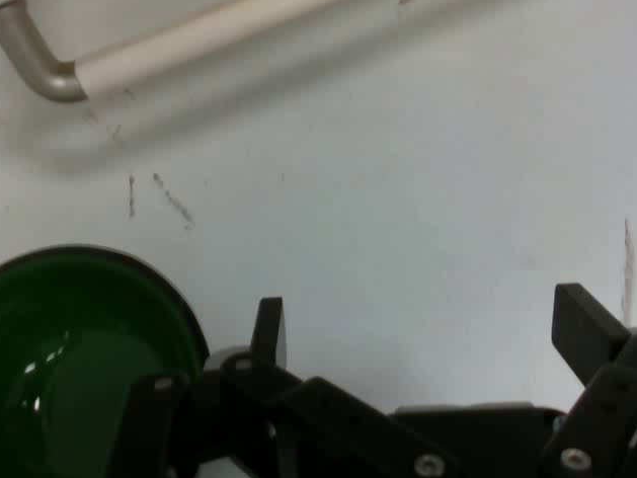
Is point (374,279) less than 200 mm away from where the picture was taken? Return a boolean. false
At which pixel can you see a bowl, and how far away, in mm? (79,365), 323 mm
